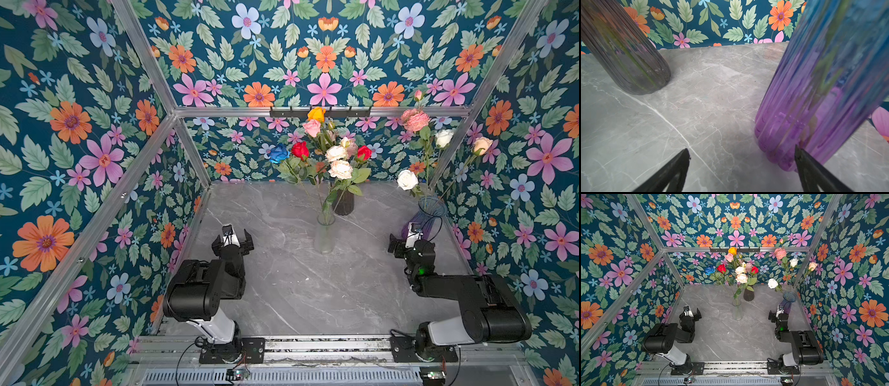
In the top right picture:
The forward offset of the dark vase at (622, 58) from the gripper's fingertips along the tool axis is 0.138 m.
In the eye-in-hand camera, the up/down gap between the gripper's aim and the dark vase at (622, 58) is 0.052 m up.
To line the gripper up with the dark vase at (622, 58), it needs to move 0.210 m to the left.
